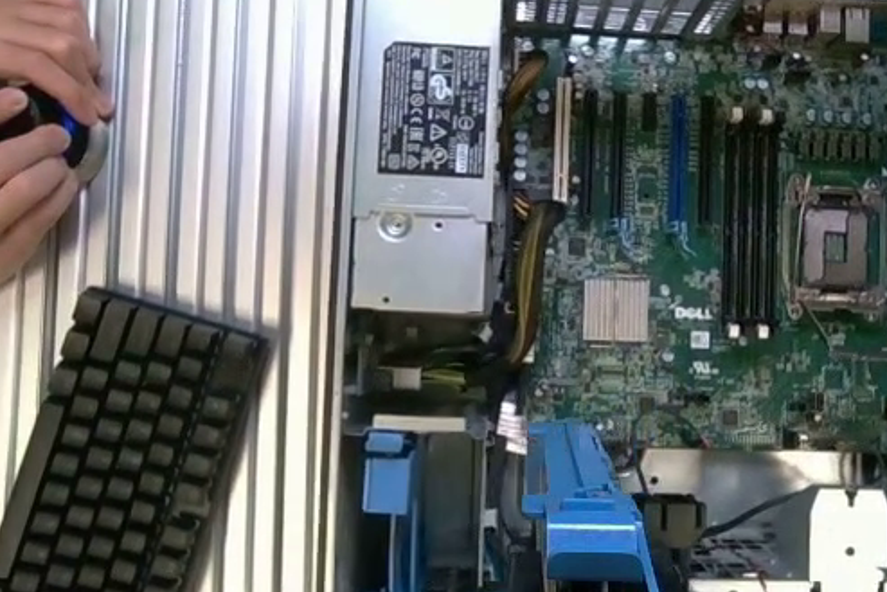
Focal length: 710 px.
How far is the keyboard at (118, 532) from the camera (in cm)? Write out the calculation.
Physical size ≈ 12.2 cm
Endpoints: (11, 497), (197, 559)
Size in pixels = √((197 − 11)² + (559 − 497)²) = 196 px
Depth = focal length × physical size ÷ size in pixels = 710 × 12.2 ÷ 196 = 44.2 cm
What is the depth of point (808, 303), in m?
0.49
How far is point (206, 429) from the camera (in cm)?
45.3
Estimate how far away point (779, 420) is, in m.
0.49
